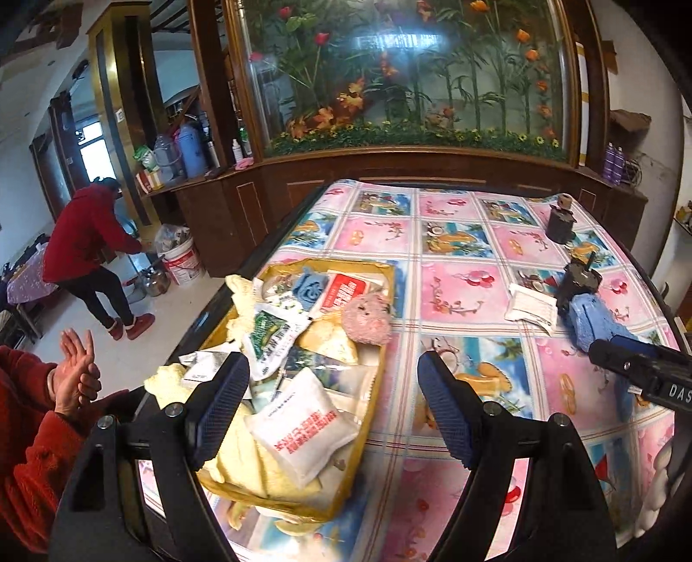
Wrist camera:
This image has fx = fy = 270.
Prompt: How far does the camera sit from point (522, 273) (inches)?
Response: ~13.5 inches

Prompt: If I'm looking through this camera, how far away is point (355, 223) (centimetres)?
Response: ~52.4 centimetres

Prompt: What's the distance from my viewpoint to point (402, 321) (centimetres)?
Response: ~31.5 centimetres

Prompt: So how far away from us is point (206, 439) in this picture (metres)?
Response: ~0.066 metres

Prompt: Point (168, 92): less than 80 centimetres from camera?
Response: nope

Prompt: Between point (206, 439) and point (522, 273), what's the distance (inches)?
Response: ~17.3 inches

